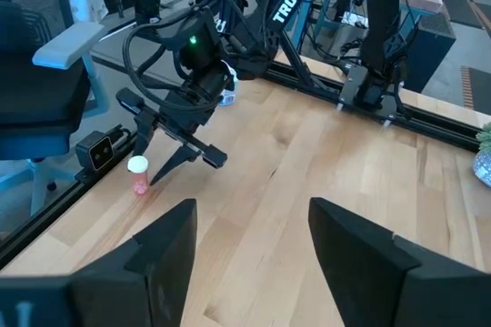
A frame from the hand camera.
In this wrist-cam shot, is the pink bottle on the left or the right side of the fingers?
left
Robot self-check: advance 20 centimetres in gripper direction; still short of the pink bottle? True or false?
true
